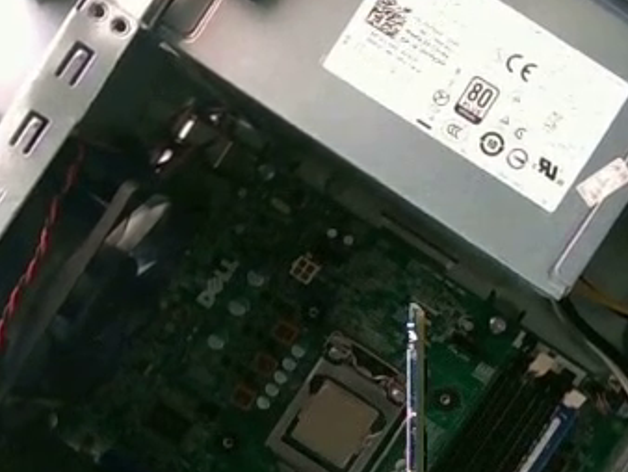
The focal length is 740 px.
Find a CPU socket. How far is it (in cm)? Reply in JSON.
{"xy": [340, 417], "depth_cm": 34.5}
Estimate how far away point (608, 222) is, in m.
0.207
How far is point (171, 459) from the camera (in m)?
0.353
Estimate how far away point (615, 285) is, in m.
0.357
